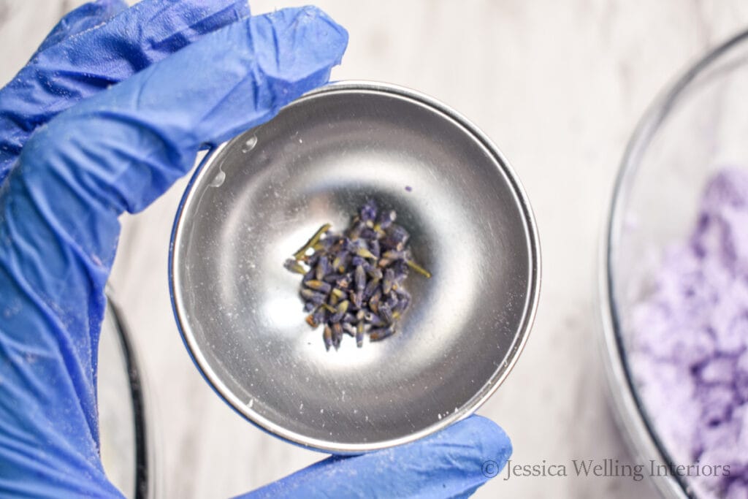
Query: From the camera, how far is the metal bath bomb mold (m)? Round it.
Result: 0.16 m
Query: What's the minimum gripper opening that fits around the metal bath bomb mold (m)? Round it.
Result: 0.07 m
